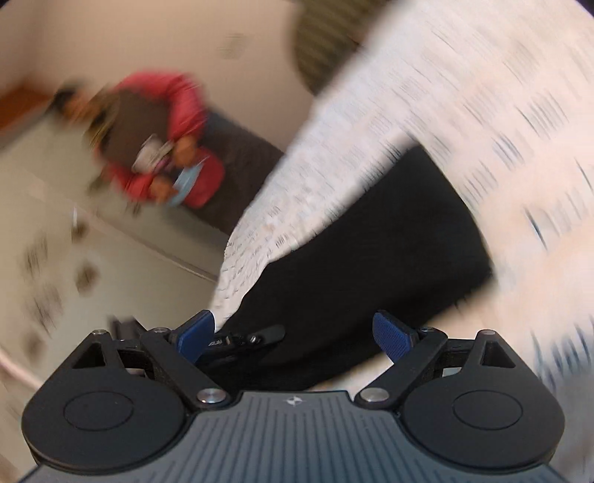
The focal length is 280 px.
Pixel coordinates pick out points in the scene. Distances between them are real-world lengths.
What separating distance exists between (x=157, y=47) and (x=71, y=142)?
2.633ft

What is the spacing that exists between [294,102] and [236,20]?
23.52 inches

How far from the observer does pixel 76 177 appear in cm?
114.3

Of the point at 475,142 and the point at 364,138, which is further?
the point at 364,138

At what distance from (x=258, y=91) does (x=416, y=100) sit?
137.6 cm

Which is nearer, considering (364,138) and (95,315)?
(364,138)

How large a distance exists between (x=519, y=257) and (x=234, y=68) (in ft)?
5.309

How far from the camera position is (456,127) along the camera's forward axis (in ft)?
0.636

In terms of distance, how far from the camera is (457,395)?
49 mm

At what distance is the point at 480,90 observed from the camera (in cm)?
17.4

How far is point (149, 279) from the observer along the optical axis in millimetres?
1091

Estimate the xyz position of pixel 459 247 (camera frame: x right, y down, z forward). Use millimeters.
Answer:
(100, -3, 152)

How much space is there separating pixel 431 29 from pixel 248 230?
0.666m

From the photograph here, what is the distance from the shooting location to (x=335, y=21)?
3.320ft

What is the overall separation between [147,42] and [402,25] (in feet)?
5.049

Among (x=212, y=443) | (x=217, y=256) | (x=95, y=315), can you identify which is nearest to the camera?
(x=212, y=443)

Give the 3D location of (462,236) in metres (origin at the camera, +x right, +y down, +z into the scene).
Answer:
(0.103, -0.010, 0.152)

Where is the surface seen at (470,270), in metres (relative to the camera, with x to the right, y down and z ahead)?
(0.099, 0.010, 0.137)

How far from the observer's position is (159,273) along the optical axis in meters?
1.135

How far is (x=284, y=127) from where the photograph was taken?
1533mm

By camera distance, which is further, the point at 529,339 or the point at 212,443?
the point at 529,339

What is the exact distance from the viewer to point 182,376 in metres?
0.061

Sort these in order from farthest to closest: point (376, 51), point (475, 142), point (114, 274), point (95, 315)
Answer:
1. point (114, 274)
2. point (95, 315)
3. point (376, 51)
4. point (475, 142)
